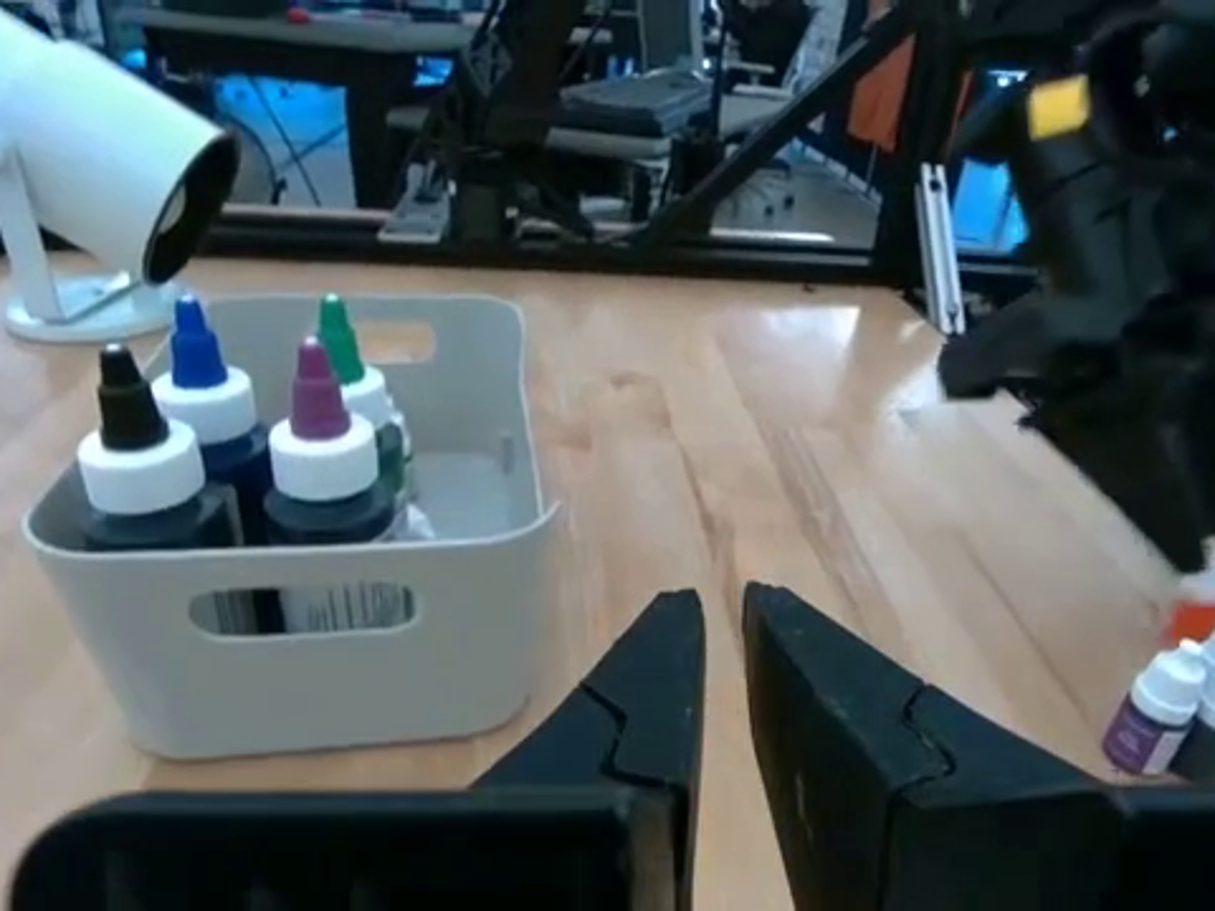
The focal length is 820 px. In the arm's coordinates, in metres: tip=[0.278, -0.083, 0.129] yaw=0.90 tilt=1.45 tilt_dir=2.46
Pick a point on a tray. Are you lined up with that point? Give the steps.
Tray: pixel (335, 689)
Spot straight below the gripper: below the image
Offset right in the image ~ -0.091 m
Offset up in the image ~ 0.098 m
Image right, in the arm's axes = (cos(yaw), sin(yaw)) = (cos(0.90), sin(0.90)) = (0.622, 0.783)
Image up, in the arm's axes = (-sin(yaw), cos(yaw)) = (-0.783, 0.622)
Move = offset right * image right + offset up * image up = -0.091 * (0.622, 0.783) + 0.098 * (-0.783, 0.622) = (-0.133, -0.010) m
New position = tip + move = (0.278, -0.083) + (-0.133, -0.010) = (0.145, -0.093) m
Length of the move = sqrt((-0.133)**2 + (-0.010)**2) = 0.133 m
Lined up (within 0.02 m)? 0.133 >= 0.02, so no
